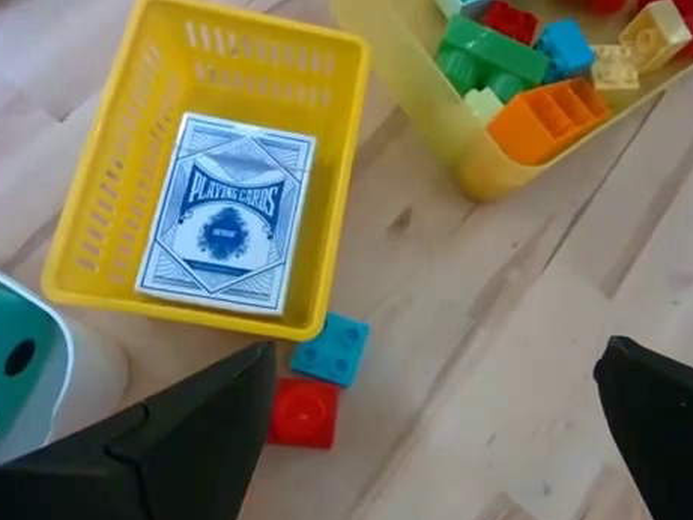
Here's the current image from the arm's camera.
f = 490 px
If the arm on the image's left takes whichever of the two is further left, which does it take, the lime-green plastic brick at (483, 60) or the small blue brick at (325, 359)?
(a) the lime-green plastic brick
(b) the small blue brick
b

To keep a napkin apart from the lime-green plastic brick at (483, 60), which side of the photo, left or right, should it be placed on?
(a) left
(b) right
a

Reading the image from its top edge downward, does the small blue brick at (325, 359) come after the lime-green plastic brick at (483, 60)?
(a) no
(b) yes
b

